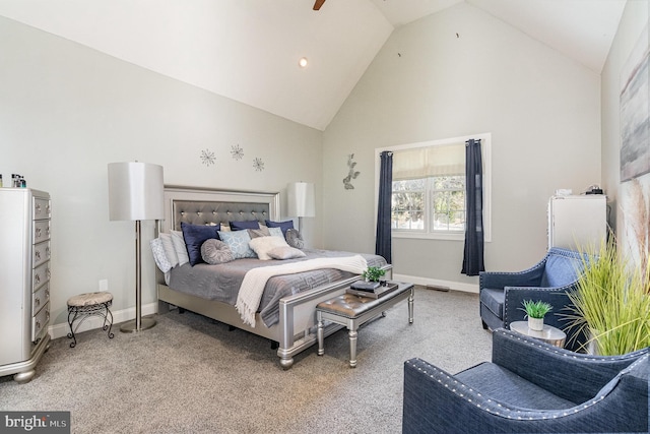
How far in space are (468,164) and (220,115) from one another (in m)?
3.61

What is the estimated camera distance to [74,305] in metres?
2.68

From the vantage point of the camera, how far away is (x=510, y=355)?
1492 mm

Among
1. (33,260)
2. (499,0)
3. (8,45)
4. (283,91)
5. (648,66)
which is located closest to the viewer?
(648,66)

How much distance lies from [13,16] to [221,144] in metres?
2.22

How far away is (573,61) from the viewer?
3.74 metres

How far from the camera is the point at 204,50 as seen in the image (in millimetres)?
3732

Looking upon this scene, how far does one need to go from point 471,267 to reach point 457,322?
4.47 ft

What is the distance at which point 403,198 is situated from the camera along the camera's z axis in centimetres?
523

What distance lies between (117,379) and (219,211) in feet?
8.01

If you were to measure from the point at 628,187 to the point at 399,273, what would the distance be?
3.27 m

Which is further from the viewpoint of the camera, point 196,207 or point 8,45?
point 196,207

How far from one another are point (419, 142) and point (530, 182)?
5.43 ft

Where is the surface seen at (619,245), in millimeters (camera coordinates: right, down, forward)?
(2571, 249, 2676)

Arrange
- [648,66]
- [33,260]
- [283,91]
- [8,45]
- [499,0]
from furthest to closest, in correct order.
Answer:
[283,91]
[499,0]
[8,45]
[33,260]
[648,66]

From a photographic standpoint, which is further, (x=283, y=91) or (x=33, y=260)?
(x=283, y=91)

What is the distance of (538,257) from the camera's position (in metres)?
4.05

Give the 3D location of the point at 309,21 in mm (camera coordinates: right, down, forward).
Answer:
(-216, -2675, 4199)

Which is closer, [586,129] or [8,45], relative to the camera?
[8,45]

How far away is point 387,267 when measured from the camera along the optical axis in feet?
11.9

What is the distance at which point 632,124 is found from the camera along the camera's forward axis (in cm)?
214

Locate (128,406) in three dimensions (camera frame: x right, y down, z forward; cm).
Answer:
(-122, 117, 189)

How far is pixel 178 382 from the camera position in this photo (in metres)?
2.15
